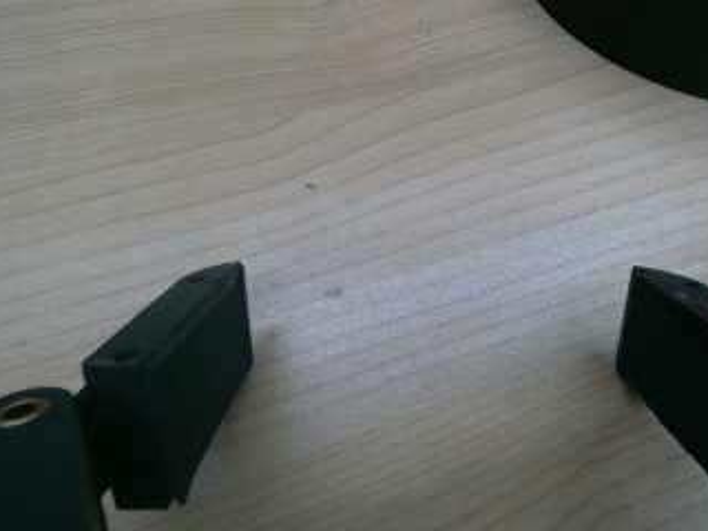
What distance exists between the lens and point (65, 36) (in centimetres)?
16.1

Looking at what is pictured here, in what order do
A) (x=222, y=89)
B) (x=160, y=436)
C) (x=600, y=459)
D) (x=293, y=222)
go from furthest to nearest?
1. (x=222, y=89)
2. (x=293, y=222)
3. (x=600, y=459)
4. (x=160, y=436)

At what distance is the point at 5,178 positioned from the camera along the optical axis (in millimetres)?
135

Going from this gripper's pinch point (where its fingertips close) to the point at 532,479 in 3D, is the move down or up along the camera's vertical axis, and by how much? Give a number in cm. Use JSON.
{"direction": "down", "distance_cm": 3.6}

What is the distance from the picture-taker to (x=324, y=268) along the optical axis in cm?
11.8

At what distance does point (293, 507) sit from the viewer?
95 millimetres

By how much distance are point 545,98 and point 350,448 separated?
113 mm

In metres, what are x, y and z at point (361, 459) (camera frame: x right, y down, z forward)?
(0.002, 0.040, 0.098)

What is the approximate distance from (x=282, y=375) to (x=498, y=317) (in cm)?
5.1

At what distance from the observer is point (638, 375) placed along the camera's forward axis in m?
0.084

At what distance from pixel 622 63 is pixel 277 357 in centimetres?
13.6

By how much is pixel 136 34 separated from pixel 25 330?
0.101m

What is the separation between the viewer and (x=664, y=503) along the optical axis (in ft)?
0.298

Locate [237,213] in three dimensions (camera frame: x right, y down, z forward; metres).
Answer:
(-0.030, -0.013, 0.127)

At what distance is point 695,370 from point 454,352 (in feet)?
0.157

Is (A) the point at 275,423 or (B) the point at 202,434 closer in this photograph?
(B) the point at 202,434

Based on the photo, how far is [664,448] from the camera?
0.095 m

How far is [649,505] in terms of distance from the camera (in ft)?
0.298

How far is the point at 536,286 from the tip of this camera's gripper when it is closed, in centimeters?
2.6

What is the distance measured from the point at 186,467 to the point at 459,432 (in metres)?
0.055

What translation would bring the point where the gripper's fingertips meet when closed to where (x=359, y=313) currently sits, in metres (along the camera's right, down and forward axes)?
(-0.017, 0.004, 0.000)

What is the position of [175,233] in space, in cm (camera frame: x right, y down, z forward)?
(-4.5, -0.8, 12.5)

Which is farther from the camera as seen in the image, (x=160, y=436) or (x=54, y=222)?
(x=54, y=222)

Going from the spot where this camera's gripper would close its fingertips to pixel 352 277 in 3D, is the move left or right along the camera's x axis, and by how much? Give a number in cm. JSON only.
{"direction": "left", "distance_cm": 1.8}

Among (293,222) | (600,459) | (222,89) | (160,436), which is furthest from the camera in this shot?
(222,89)

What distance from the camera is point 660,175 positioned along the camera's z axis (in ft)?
0.414

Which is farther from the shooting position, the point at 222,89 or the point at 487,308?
the point at 222,89
